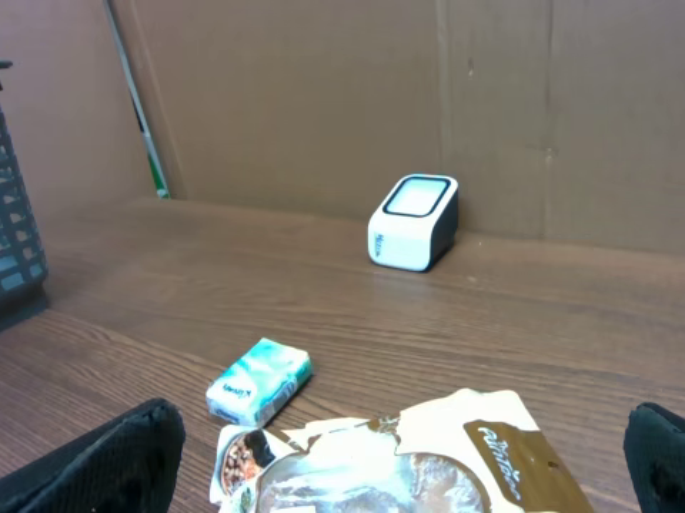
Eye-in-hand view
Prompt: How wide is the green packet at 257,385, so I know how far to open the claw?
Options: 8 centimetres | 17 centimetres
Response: 8 centimetres

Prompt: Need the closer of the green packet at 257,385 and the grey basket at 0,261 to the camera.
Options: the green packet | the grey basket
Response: the green packet

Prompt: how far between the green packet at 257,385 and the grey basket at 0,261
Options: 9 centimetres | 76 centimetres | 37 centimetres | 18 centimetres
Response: 37 centimetres

